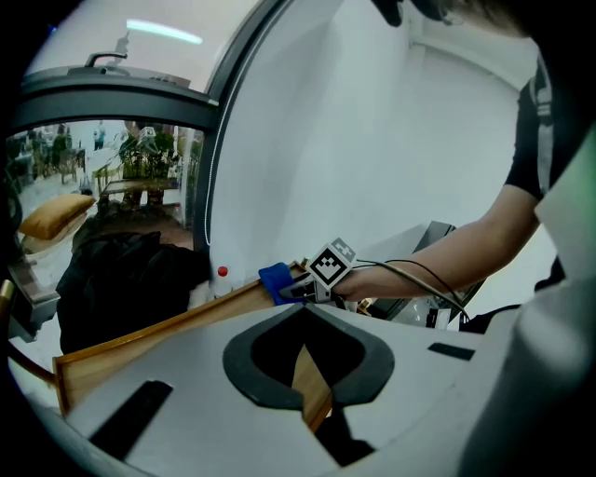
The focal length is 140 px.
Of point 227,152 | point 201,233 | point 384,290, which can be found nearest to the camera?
point 384,290

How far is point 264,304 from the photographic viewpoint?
305 millimetres

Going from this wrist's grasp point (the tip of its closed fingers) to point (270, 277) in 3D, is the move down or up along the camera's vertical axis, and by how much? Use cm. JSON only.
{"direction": "down", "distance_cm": 4.9}

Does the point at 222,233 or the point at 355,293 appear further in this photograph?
the point at 222,233

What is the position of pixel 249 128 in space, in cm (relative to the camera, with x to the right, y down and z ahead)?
(-12.3, -26.5, 28.0)

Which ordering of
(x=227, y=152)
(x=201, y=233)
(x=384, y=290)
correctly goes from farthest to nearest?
1. (x=201, y=233)
2. (x=227, y=152)
3. (x=384, y=290)

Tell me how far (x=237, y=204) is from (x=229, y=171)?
99mm

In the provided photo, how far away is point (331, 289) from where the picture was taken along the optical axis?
0.252m

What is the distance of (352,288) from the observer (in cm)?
24.2

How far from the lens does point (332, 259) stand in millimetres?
242

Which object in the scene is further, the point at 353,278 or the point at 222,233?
the point at 222,233

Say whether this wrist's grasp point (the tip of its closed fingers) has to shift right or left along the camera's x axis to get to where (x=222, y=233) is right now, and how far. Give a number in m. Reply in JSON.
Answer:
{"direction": "left", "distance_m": 0.261}

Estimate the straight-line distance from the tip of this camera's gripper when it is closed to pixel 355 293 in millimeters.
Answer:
174

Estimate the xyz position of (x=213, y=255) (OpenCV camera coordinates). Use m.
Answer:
(-0.336, 0.075, 0.496)

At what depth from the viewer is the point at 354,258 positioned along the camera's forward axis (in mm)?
255

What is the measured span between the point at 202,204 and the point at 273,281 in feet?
1.249

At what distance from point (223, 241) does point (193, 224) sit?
23.5 cm

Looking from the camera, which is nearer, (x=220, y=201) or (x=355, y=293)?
(x=355, y=293)

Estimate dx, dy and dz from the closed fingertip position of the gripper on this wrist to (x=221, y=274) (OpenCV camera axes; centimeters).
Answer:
(-25.2, 6.5, 28.5)

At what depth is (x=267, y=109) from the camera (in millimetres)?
243

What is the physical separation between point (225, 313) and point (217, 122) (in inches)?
20.41

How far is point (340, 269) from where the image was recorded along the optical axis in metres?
0.238

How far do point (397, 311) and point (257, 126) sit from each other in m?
1.079

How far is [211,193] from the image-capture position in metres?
0.409

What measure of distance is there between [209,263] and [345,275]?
556 mm

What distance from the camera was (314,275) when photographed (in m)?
0.255

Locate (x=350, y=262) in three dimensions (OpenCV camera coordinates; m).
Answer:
(0.089, 0.045, 0.236)
